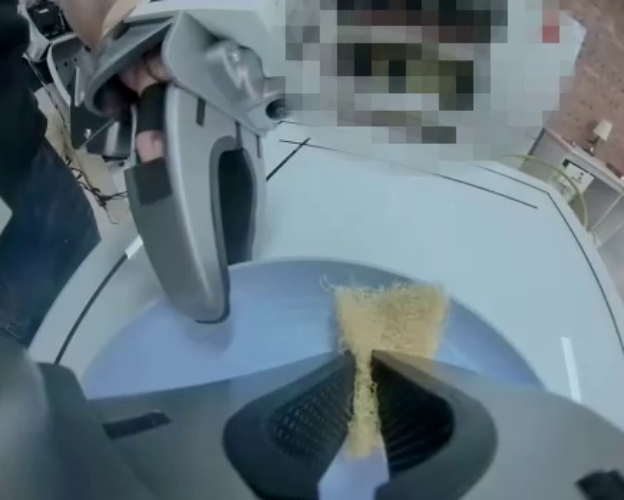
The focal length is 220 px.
camera proximity point (246, 369) vs point (313, 239): point (246, 369)
spatial distance the yellow sponge at (392, 311) to point (468, 240) (cm): 13
the yellow sponge at (392, 311) depth estimate (cm): 11
point (415, 233) vs point (410, 323) nearer: point (410, 323)
point (228, 237) camera depth (cm): 15
depth to point (468, 240) (cm): 18
